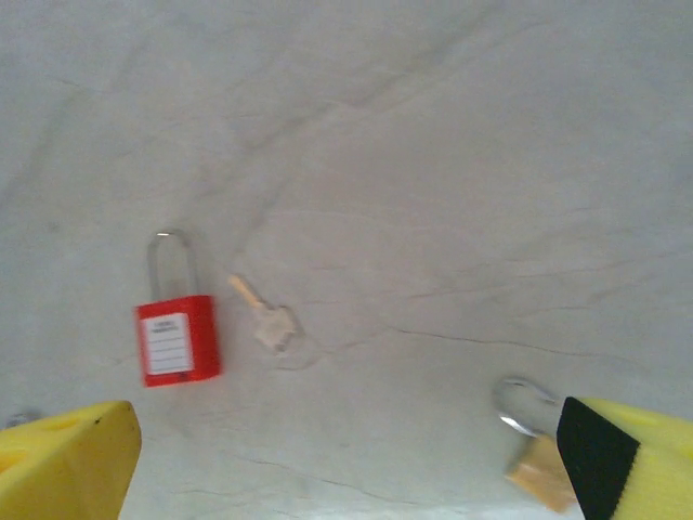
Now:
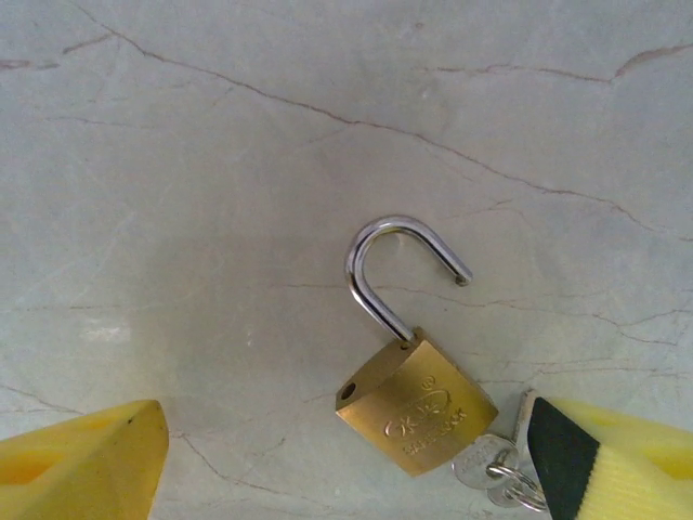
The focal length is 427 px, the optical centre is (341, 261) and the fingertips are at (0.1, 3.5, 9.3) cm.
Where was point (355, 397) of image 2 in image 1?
[515, 467]
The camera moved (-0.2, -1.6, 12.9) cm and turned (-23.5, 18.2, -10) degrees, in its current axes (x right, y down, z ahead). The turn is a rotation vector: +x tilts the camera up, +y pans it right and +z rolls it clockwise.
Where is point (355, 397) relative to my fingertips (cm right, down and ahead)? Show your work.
Match in image 1: (515, 467)
Lens distortion: small
Corrected for the turn = (515, 467) rotated by (23.5, -18.2, 10) degrees = (342, 283)
Shift in y = 283 - 397 = -114 px
Pixels from centre = 283 - 261 = 22 px
Depth = (focal length * move down - pixels from centre * move ahead) / shift = (427 * (-1.6) - 22 * 12.9) / (-114) = (-683.2 - 283.8) / (-114) = -967 / (-114) = 8.5 cm
Right of the camera = (x - centre x) * depth / focal length = (355 - 341) * 8.5 / 427 = 0.3 cm
Down from the camera = (y - centre y) * depth / focal length = (397 - 261) * 8.5 / 427 = 2.7 cm
Offset = (right, down, depth) - fingertips = (0.3, 2.7, 8.5) - (0.1, 3.5, 9.3) = (0.2, -0.8, -0.8) cm
Between the fingers? maybe
